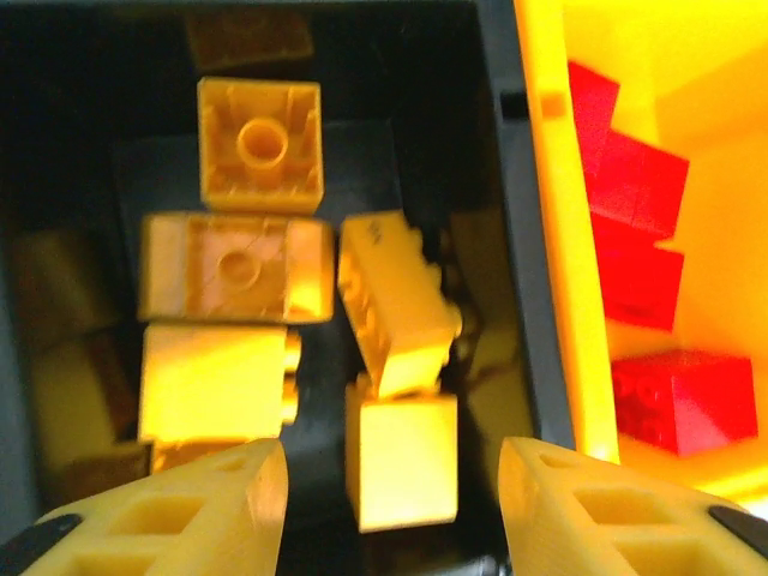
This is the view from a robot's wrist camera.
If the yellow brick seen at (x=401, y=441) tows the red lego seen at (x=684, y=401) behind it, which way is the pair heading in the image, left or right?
left

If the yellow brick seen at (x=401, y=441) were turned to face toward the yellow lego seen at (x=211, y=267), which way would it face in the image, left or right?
left

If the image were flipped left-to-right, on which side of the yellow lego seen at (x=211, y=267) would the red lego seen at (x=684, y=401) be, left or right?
left

